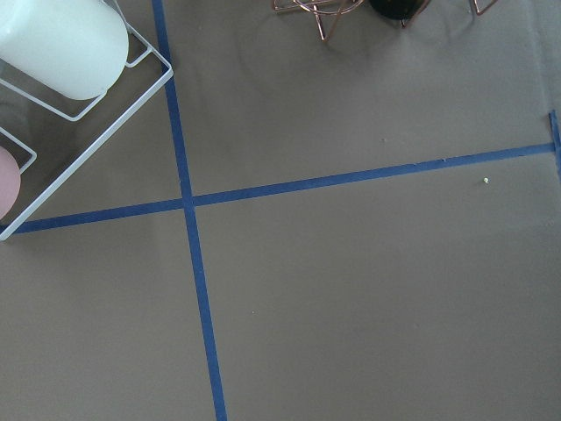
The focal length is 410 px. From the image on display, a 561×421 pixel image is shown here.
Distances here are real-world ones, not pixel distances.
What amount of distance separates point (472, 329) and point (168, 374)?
1.012 feet

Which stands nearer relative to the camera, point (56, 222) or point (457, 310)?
point (56, 222)

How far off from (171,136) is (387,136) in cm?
21.8

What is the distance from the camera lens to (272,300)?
39.8 cm

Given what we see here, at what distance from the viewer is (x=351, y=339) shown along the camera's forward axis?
0.406 meters

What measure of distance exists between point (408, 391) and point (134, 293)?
28.7 cm

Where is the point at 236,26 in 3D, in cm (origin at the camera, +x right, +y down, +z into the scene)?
(-4.5, -18.6, 40.8)

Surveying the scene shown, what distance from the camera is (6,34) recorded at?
238mm

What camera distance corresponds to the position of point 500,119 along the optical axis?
439 millimetres

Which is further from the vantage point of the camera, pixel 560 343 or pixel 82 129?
pixel 560 343

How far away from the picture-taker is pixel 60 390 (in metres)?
0.370

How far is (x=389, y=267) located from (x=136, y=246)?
25.0cm

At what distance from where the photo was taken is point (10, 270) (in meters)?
0.370

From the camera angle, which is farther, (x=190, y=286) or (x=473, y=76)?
(x=473, y=76)

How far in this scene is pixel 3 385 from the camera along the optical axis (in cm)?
36.4

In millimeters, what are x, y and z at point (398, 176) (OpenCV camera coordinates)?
(121, -37, 421)

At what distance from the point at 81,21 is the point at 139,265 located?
0.691 ft

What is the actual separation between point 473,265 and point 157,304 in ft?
1.058

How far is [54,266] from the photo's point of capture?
1.231 ft

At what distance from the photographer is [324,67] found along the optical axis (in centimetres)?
41.8

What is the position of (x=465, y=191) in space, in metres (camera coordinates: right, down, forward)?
(0.195, -0.022, 0.430)
